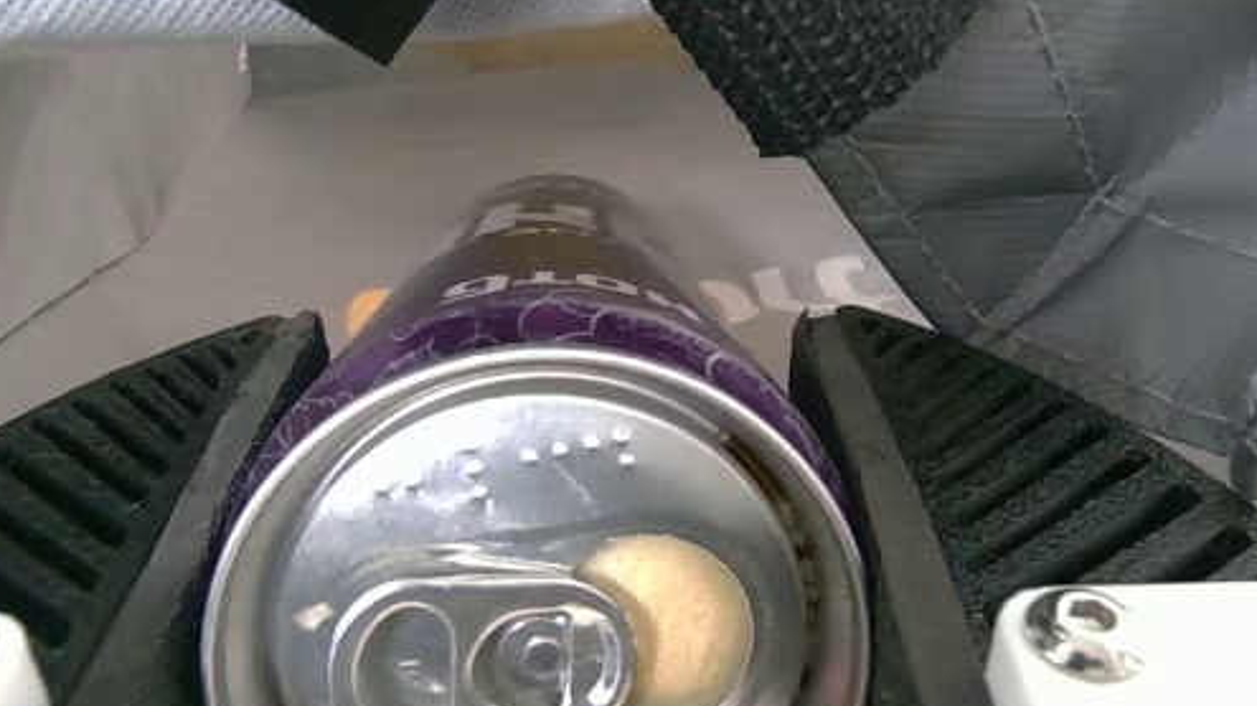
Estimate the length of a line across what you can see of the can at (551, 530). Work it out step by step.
Real size ≈ 4.9 cm
Edges: (232, 530), (846, 530)
Apparent size = 846 - 232 = 614 px
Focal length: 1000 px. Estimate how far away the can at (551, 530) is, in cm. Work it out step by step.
Depth = focal length * real size / apparent size = 1000 * 4.9 / 614 = 8.0 cm
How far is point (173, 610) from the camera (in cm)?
7.4
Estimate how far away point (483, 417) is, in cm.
8.2
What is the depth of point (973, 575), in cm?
7.6
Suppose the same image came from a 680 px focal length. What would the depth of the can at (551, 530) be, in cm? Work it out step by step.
Depth = focal length * real size / apparent size = 680 * 4.9 / 614 = 5.4 cm
